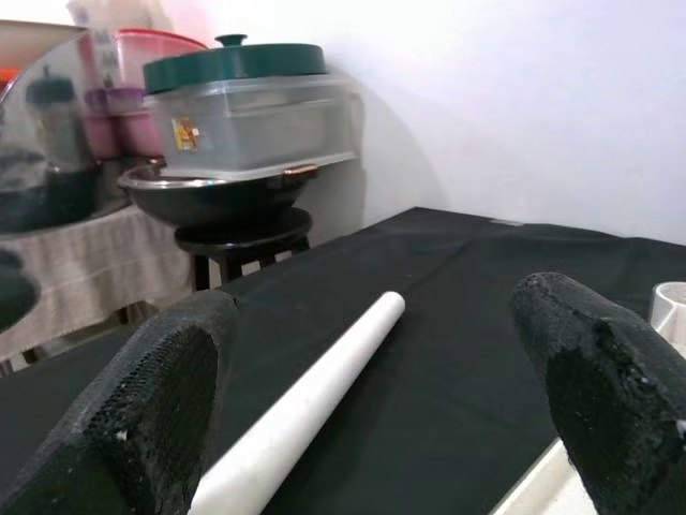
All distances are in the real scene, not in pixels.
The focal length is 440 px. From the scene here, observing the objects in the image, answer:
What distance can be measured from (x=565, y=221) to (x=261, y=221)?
497mm

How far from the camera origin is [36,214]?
80.8cm

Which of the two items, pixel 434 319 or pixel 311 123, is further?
pixel 311 123

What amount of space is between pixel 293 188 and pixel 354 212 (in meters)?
0.21

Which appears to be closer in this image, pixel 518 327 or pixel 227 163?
pixel 518 327

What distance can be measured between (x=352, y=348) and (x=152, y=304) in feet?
2.57

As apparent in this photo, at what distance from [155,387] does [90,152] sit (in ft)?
3.25

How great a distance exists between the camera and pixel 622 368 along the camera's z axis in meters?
0.07

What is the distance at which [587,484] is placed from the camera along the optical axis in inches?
2.97

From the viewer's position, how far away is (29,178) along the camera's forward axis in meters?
0.80

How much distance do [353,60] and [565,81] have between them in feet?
1.26

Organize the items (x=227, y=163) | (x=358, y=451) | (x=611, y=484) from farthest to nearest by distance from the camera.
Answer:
(x=227, y=163)
(x=358, y=451)
(x=611, y=484)

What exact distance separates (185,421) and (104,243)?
36.61 inches

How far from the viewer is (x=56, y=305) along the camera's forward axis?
0.83m

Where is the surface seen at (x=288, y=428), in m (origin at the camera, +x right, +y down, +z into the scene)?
(-0.032, 0.105, 0.257)

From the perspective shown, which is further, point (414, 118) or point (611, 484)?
point (414, 118)

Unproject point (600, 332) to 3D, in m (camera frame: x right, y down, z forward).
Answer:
(0.042, 0.013, 0.070)

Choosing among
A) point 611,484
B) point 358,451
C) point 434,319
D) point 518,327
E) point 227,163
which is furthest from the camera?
point 227,163

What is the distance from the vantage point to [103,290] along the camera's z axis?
0.89 meters

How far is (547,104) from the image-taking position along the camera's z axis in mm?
603

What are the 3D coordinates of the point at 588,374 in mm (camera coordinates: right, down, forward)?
(41, 20, 72)

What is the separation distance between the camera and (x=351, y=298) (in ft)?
1.52

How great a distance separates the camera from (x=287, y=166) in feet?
2.37
